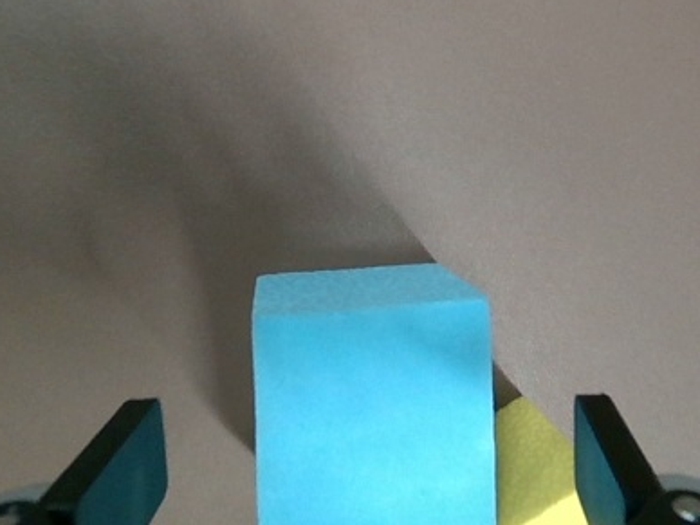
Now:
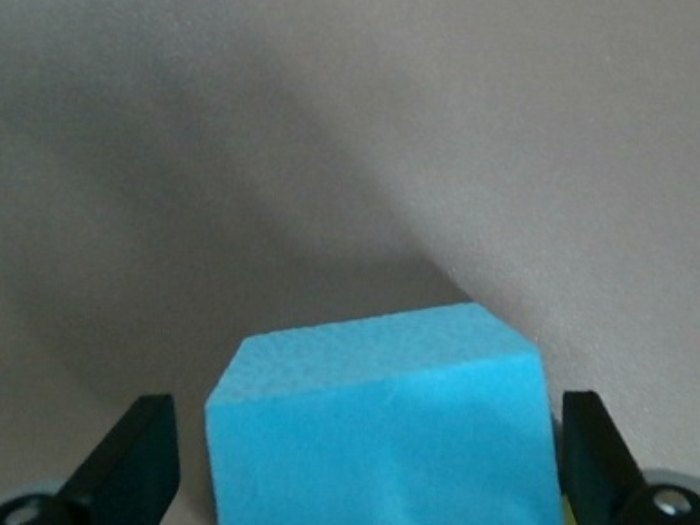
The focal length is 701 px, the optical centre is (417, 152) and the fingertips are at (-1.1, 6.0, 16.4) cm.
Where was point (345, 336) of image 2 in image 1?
[340, 280]
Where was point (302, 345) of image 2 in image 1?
[307, 283]
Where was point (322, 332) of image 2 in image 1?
[320, 276]
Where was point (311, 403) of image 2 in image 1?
[327, 321]
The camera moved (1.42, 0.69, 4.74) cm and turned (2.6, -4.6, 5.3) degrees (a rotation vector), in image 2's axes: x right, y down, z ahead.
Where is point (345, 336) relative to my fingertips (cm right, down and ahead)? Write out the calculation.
In image 1: (340, 280)
Lens distortion: small
Without the rotation = (340, 280) rotated by (-2.6, 4.6, -5.3) degrees = (410, 316)
Shift in x = 410 - 345 = 65 px
Pixels from centre = 410 - 417 = -7 px
Depth = (focal length * move right - pixels from centre * move ahead) / shift = (701 * 1.42 - (-7) * 4.74) / 65 = (995.42 - (-33.18)) / 65 = 1028.6 / 65 = 15.8 cm
Right of the camera = (x - centre x) * depth / focal length = (345 - 417) * 15.8 / 701 = -1.6 cm
Down from the camera = (y - centre y) * depth / focal length = (336 - 152) * 15.8 / 701 = 4.1 cm
From the fingertips = (right, down, depth) - fingertips = (-1.6, 4.1, 15.8) - (-1.1, 6.0, 16.4) = (-0.5, -1.9, -0.6) cm
Would the fingertips close on that exact spot? no
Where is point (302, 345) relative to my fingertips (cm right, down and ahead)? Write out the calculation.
In image 1: (307, 283)
Lens distortion: small
Without the rotation = (307, 283) rotated by (-2.6, 4.6, -5.3) degrees = (377, 322)
Shift in x = 377 - 302 = 75 px
Pixels from centre = 377 - 417 = -40 px
Depth = (focal length * move right - pixels from centre * move ahead) / shift = (701 * 1.42 - (-40) * 4.74) / 75 = (995.42 - (-189.6)) / 75 = 1185.02 / 75 = 15.8 cm
Right of the camera = (x - centre x) * depth / focal length = (302 - 417) * 15.8 / 701 = -2.6 cm
Down from the camera = (y - centre y) * depth / focal length = (345 - 152) * 15.8 / 701 = 4.4 cm
From the fingertips = (right, down, depth) - fingertips = (-2.6, 4.4, 15.8) - (-1.1, 6.0, 16.4) = (-1.5, -1.6, -0.6) cm
Would the fingertips close on that exact spot? maybe
